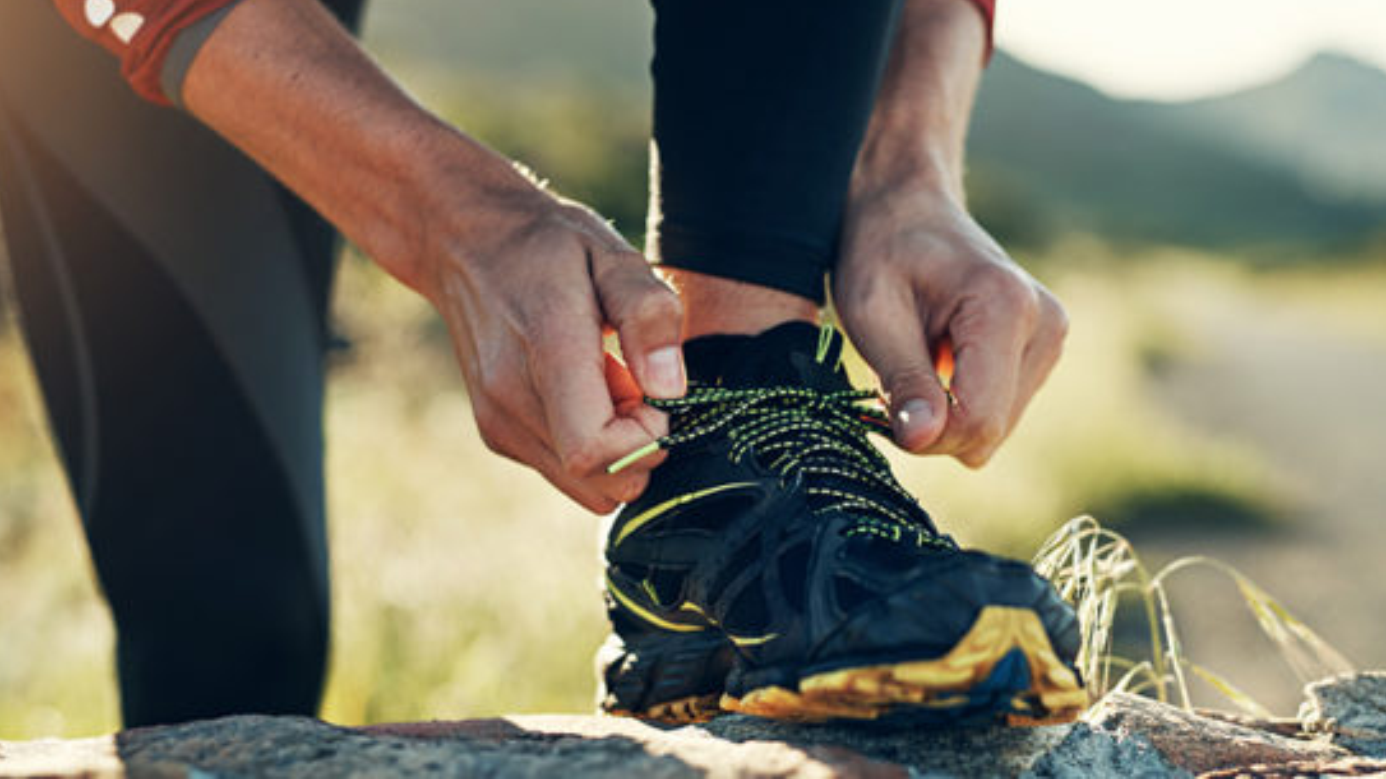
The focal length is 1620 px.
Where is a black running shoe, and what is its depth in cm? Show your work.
Pixel: (815, 568)
Edge pixels: (657, 471), (1075, 716)
Apparent size = sqrt((1075 - 657)^2 + (716 - 471)^2) = 485 px
Physical size ≈ 20.0 cm
Depth = focal length * physical size / apparent size = 1620 * 20.0 / 485 = 66.8 cm
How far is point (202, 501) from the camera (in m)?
0.876
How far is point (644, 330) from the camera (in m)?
0.633
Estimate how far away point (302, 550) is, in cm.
89.9
